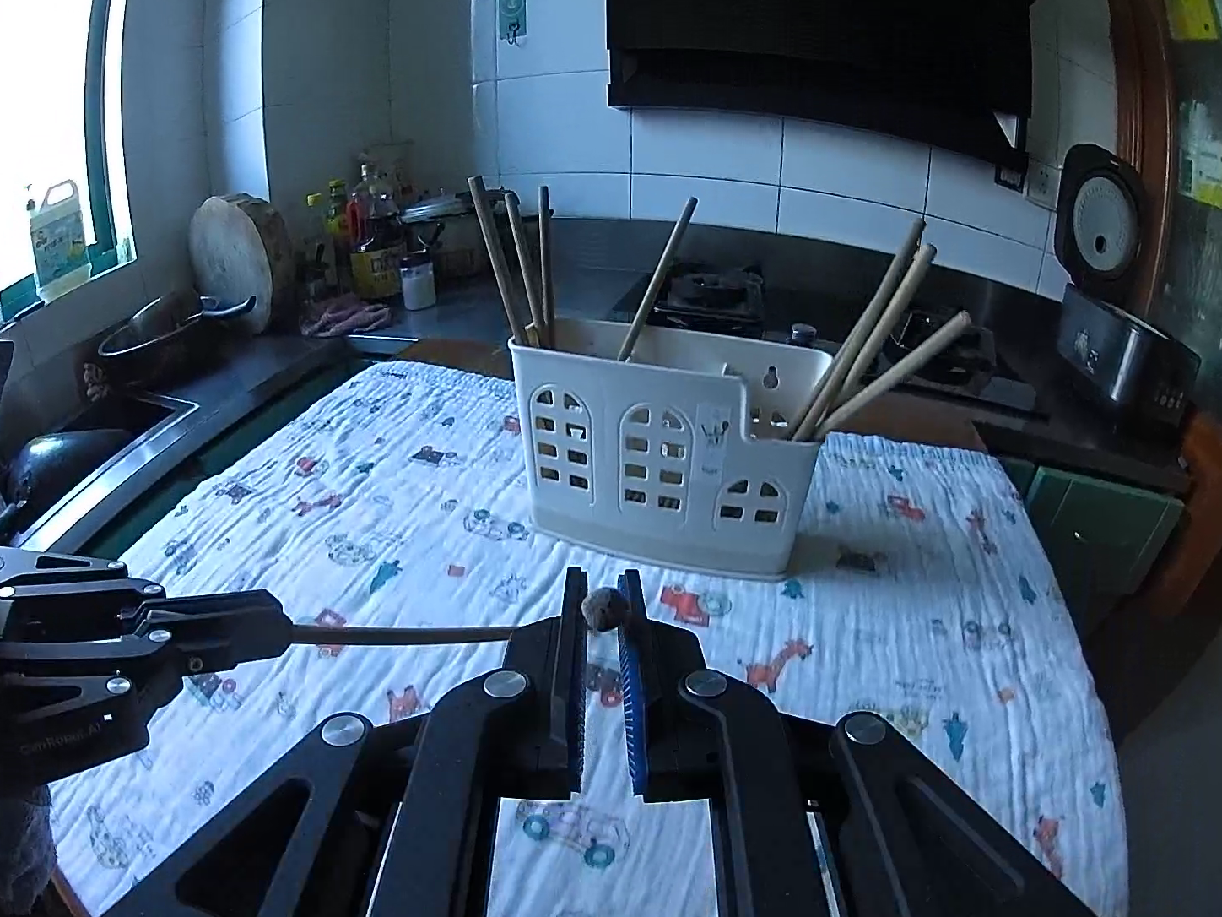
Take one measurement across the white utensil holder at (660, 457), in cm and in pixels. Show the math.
True span ≈ 18.4 cm
Edges: (522, 426), (813, 468)
Span in the image = √((813 − 522)² + (468 − 426)²) = 294 px
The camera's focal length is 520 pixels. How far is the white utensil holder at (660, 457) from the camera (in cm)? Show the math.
Distance = focal length × true span / span in the image = 520 × 18.4 / 294 = 32.5 cm
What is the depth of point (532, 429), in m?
0.338
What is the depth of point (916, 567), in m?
0.332
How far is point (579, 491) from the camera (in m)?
0.346
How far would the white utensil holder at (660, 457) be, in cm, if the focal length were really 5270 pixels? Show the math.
Distance = focal length × true span / span in the image = 5270 × 18.4 / 294 = 329.8 cm
